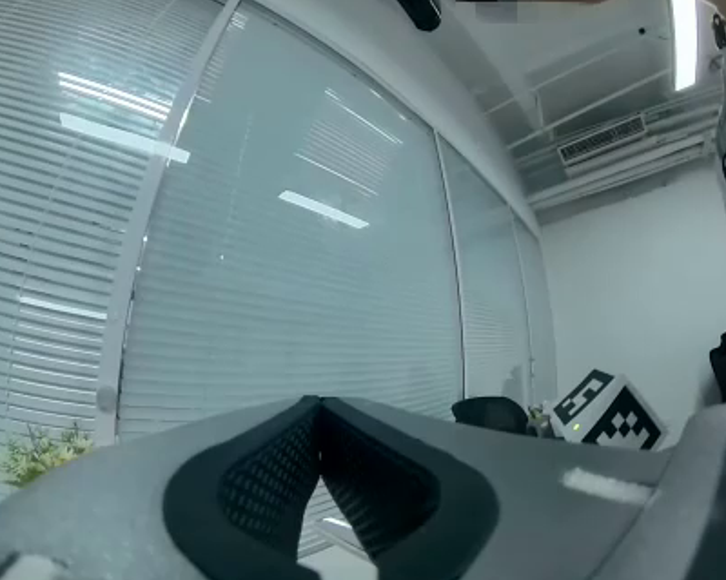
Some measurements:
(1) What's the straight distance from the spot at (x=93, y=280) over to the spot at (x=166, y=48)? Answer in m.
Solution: 0.613
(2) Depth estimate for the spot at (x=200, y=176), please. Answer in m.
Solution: 0.466
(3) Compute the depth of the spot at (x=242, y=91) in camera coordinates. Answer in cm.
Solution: 56.5
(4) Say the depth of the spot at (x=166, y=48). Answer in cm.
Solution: 41.9
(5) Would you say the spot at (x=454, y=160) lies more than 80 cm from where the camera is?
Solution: yes
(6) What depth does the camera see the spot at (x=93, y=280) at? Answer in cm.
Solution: 30.7
